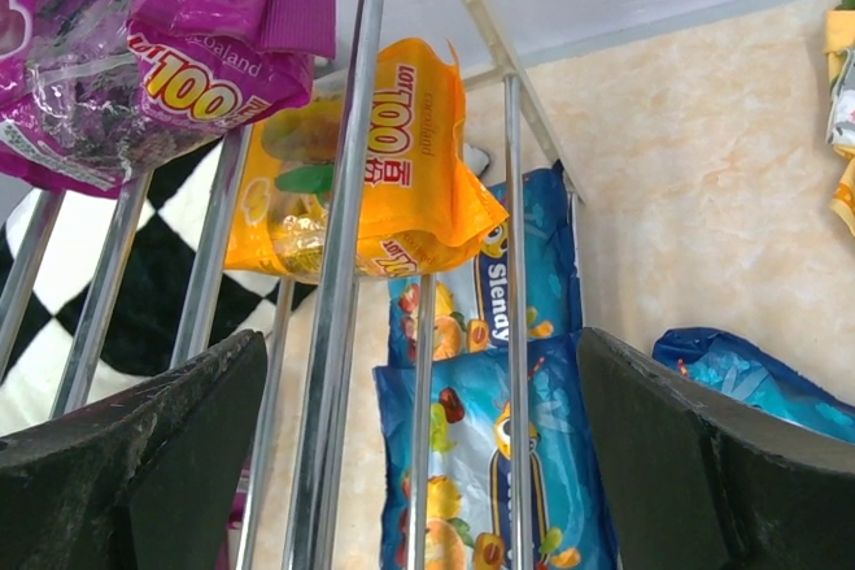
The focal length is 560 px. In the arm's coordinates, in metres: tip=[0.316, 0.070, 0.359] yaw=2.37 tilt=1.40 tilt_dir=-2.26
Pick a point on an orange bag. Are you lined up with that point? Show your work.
Orange bag: at (392, 168)
Spot straight below the gripper: (632, 492)
Gap right in the picture ≈ -0.057 m
Gap up in the picture ≈ 0.133 m
Picture right, in the arm's axes = (cos(yaw), sin(yaw)) = (cos(2.37), sin(2.37)) = (-0.717, 0.697)
Picture up, in the arm's axes = (-sin(yaw), cos(yaw)) = (-0.697, -0.717)
Move = gap right × picture right + gap up × picture up = -0.057 × (-0.717, 0.697) + 0.133 × (-0.697, -0.717) = (-0.052, -0.135) m
New position = tip + move = (0.316, 0.070) + (-0.052, -0.135) = (0.264, -0.065) m
Distance to move = √((-0.052)² + (-0.135)²) = 0.145 m
Lined up (within 0.02 m)? 0.145 ≥ 0.02, so no
